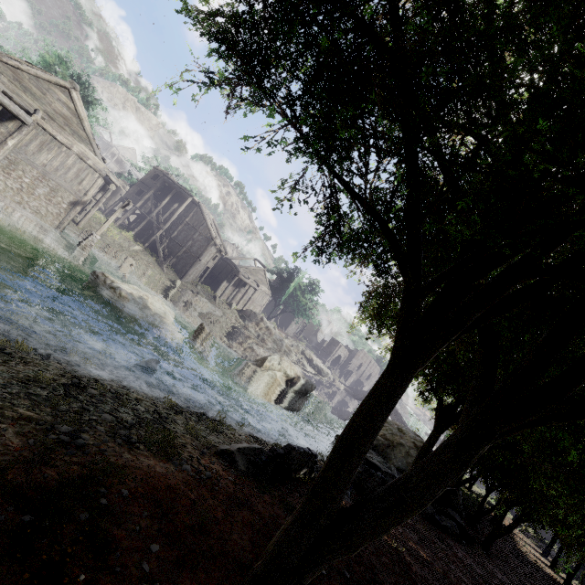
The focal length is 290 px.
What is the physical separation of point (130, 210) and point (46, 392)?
35.8 metres

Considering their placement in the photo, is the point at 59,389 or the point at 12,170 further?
the point at 12,170

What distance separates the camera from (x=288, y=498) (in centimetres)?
685

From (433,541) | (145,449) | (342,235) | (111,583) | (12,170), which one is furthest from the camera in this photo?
(12,170)

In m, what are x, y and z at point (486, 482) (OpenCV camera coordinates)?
(12.47, 12.18, 18.78)

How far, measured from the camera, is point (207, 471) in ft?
19.6

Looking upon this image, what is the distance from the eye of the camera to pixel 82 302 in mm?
15500

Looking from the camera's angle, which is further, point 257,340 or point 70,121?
point 257,340

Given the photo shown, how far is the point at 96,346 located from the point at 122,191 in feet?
162

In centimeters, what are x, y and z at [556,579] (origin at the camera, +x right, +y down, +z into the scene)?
(1871, 2039, 2075)

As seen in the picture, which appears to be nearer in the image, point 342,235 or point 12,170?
point 342,235

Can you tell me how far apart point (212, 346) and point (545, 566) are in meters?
30.9

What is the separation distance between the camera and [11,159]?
62.6ft

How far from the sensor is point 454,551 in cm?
1102

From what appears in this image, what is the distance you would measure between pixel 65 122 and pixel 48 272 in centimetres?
1145

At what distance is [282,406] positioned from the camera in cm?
2466

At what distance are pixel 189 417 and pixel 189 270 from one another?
29730mm

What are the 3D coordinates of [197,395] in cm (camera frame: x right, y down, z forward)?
(-426, 463, 1317)

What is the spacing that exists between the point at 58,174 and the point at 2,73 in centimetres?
578

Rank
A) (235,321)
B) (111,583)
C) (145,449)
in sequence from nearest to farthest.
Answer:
1. (111,583)
2. (145,449)
3. (235,321)

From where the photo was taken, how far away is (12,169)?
19297mm

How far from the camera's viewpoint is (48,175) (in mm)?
20516

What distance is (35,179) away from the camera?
66.2 feet
